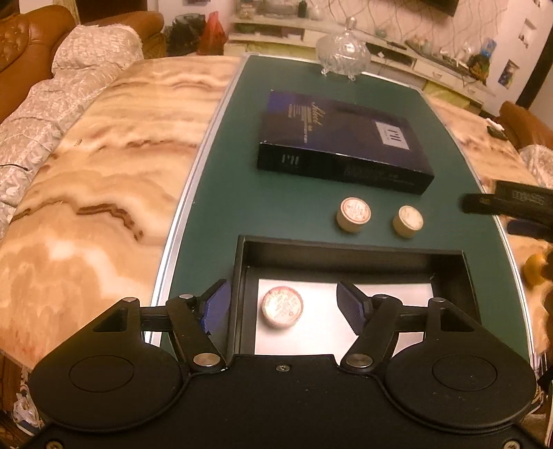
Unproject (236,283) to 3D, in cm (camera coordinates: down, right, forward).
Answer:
(5.2, -3.8, 21.3)

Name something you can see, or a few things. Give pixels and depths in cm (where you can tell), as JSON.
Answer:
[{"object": "green mat", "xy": [214, 193], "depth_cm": 34.0}, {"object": "dark blue book-shaped box", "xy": [340, 143], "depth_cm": 35.9}, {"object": "open black box", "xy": [349, 254], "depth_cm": 25.8}, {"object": "glass lidded dish", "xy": [343, 51]}]

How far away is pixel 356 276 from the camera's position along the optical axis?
291 mm

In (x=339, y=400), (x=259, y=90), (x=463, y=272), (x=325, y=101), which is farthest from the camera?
(x=259, y=90)

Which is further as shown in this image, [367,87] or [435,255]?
[367,87]

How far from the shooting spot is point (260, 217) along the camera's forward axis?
1.075ft

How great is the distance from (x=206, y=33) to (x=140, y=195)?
1.879 metres

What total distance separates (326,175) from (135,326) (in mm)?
340

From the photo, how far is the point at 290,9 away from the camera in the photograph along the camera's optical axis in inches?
57.01

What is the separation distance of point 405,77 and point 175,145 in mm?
2115

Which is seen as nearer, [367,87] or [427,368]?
[427,368]

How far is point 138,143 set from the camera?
1.310ft

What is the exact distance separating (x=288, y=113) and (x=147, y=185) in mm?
244

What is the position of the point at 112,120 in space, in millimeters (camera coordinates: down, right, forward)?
(-219, -363, 435)

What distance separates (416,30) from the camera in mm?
1610

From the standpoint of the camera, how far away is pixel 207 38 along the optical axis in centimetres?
153.9

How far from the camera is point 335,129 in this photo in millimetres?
379

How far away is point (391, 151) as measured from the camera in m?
0.369
